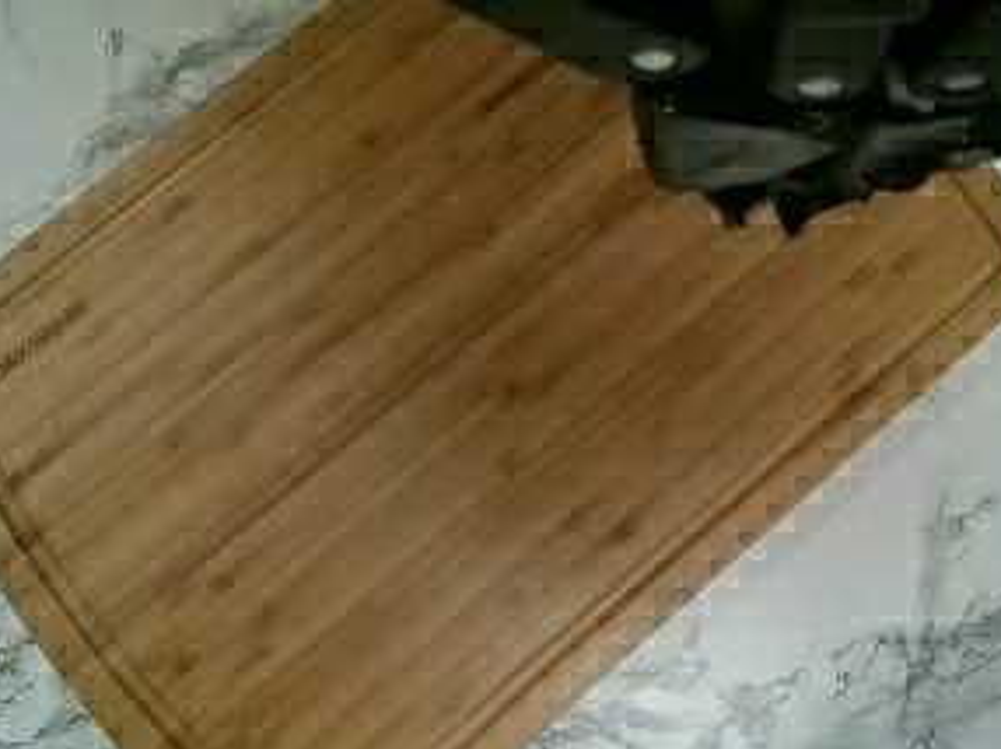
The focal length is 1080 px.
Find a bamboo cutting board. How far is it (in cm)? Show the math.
Position in the image: (442, 435)
Edge pixels: (221, 88), (682, 602)
Size in the image = √((682 − 221)² + (602 − 88)²) = 690 px
Physical size ≈ 29.6 cm
Depth = focal length × physical size ÷ size in the image = 1080 × 29.6 ÷ 690 = 46.3 cm
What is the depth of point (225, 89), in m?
0.47
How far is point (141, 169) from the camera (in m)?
0.47
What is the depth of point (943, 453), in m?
0.45
